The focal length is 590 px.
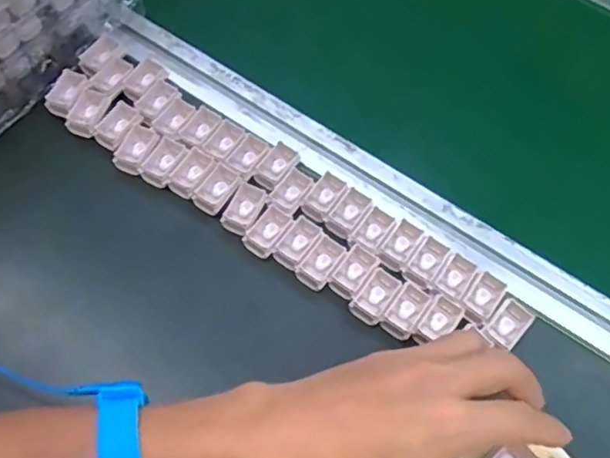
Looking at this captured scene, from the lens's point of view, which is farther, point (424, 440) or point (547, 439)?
point (547, 439)

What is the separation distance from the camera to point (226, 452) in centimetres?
27.4

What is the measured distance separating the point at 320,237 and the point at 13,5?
0.266 m

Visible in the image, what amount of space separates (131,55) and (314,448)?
348 mm

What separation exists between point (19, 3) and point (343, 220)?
276 millimetres

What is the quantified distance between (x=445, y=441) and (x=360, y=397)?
0.141ft

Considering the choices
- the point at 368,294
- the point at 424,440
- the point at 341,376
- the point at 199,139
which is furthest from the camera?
the point at 199,139

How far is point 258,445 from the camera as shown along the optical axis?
0.900 feet

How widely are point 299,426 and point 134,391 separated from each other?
9.0 cm

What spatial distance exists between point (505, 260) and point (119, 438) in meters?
0.284

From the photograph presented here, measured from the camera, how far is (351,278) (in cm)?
40.7

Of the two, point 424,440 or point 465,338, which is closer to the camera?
point 424,440

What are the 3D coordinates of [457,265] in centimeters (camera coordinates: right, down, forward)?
(10.6, 2.6, 41.7)

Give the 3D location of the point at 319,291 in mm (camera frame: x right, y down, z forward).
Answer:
(10, 43, 408)

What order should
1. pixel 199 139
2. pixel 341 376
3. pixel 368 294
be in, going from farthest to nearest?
pixel 199 139 > pixel 368 294 > pixel 341 376

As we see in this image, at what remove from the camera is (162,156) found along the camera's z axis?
0.434m

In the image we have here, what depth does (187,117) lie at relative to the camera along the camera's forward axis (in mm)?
448

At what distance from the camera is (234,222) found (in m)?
0.416

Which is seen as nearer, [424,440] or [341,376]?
[424,440]

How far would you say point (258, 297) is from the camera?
410 mm

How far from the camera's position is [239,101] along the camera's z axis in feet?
1.553

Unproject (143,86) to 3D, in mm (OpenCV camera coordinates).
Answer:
(-126, -111, 459)

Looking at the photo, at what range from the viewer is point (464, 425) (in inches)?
10.86
